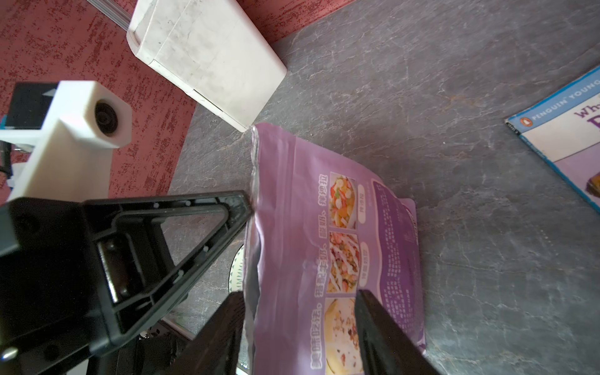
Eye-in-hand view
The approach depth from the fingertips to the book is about 17.9 centimeters.
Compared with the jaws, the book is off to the right.
